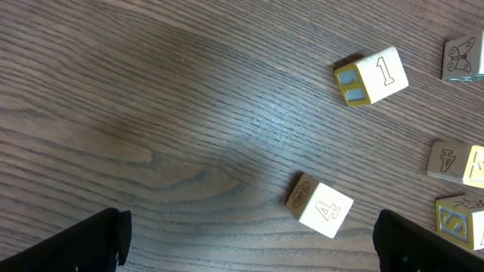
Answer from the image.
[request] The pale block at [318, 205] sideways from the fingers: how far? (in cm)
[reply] The lateral move that lines the hand up with the pale block at [318, 205] is 5.1 centimetres right.
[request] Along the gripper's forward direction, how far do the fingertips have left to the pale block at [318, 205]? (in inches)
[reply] Along where the gripper points, the separation between its tips and the pale block at [318, 205] is 2.2 inches.
